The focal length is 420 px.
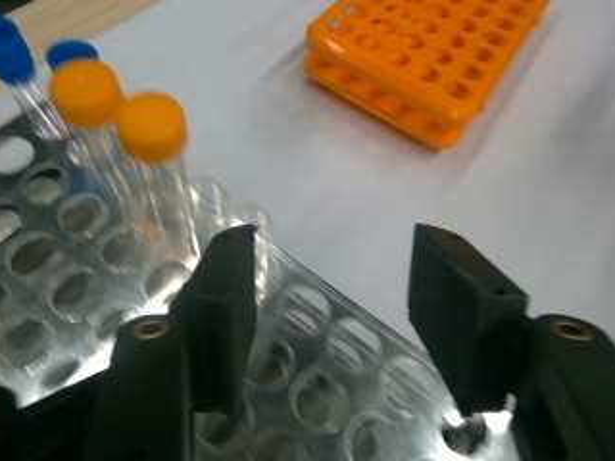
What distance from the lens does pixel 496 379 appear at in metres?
0.08

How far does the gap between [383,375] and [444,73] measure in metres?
0.20

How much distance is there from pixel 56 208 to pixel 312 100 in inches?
7.87

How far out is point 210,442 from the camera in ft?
0.44

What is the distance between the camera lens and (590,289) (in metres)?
0.27

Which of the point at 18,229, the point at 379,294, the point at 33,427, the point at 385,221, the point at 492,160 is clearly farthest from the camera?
the point at 492,160

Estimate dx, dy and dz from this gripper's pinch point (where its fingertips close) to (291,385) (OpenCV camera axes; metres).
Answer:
(-0.012, 0.047, 0.032)

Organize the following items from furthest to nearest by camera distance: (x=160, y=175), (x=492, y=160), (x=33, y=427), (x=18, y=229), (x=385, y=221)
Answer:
(x=492, y=160) → (x=385, y=221) → (x=18, y=229) → (x=160, y=175) → (x=33, y=427)

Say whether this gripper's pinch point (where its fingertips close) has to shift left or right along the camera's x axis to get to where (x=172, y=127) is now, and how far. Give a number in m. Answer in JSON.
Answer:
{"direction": "left", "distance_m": 0.047}

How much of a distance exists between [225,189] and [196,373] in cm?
19.9

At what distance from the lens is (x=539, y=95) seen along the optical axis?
346 mm

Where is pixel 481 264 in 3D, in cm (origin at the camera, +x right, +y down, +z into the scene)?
(3.4, 0.7, 8.2)

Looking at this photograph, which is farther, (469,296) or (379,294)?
(379,294)

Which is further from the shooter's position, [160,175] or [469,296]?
[160,175]

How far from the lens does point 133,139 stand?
122 mm

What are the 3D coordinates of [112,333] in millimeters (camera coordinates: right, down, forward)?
(-69, 37, 146)

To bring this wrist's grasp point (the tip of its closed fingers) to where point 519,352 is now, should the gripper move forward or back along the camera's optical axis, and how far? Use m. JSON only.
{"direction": "back", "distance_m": 0.040}

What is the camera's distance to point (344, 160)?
0.950ft

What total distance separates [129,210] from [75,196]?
23 millimetres

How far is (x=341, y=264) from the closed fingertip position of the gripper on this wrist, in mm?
140

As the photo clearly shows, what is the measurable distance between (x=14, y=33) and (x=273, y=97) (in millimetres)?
189

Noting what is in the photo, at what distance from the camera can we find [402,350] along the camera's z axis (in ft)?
0.52

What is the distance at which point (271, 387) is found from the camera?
0.14 m

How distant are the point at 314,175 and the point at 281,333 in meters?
0.15

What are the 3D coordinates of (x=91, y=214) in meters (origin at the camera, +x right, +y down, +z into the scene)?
(-0.088, -0.007, 0.167)

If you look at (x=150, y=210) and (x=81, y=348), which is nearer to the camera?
(x=81, y=348)

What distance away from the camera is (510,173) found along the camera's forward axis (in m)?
0.30
